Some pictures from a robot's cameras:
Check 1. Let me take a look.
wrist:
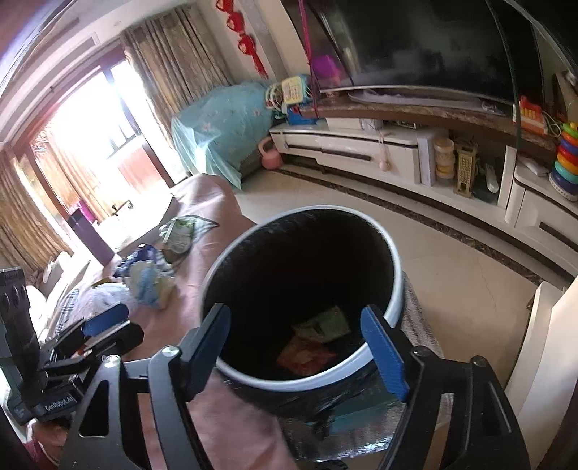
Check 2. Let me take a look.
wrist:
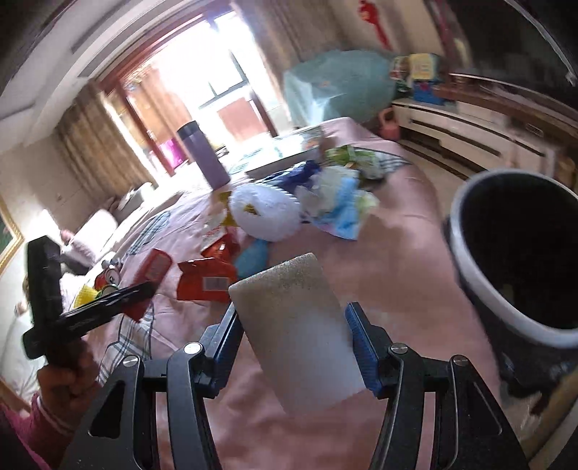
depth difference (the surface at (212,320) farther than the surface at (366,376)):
14.9 cm
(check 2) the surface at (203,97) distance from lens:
280.6 cm
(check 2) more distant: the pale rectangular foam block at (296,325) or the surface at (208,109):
the surface at (208,109)
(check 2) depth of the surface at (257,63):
174.9 cm
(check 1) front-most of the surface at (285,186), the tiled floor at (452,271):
the tiled floor at (452,271)
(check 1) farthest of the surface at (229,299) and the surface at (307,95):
the surface at (307,95)
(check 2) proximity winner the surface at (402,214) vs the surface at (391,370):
the surface at (391,370)
